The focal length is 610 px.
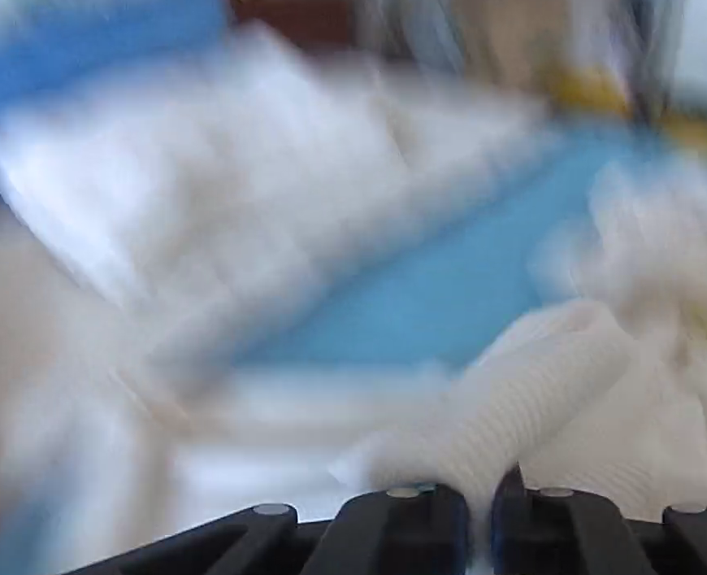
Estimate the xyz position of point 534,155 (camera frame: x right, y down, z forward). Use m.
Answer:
(0.183, -0.139, 0.597)

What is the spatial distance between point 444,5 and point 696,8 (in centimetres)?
73.2

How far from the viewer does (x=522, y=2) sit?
141.1 centimetres

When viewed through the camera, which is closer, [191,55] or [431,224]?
[431,224]

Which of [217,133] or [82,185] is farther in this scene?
[217,133]

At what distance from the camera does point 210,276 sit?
39.6 cm

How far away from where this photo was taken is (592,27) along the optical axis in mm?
1662

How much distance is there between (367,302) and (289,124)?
0.649 feet

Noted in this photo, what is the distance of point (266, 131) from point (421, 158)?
0.164m

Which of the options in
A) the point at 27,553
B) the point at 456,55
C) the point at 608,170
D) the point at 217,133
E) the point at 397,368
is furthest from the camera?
the point at 456,55

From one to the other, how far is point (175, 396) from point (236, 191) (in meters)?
0.169

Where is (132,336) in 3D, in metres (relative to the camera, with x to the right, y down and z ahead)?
(-0.134, 0.027, 0.345)

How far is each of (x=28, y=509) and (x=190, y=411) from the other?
9.8cm

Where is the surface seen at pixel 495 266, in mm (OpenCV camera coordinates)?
(100, -15, 419)

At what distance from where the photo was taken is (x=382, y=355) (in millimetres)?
337

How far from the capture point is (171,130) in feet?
1.452

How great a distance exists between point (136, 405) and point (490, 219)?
1.019ft

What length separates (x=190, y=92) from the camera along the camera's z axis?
21.47 inches

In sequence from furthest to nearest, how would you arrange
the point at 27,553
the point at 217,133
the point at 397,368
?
1. the point at 217,133
2. the point at 397,368
3. the point at 27,553

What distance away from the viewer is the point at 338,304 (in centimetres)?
37.8

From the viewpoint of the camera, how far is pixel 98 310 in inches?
14.46

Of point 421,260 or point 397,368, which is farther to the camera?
point 421,260

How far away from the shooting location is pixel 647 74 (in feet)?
5.198
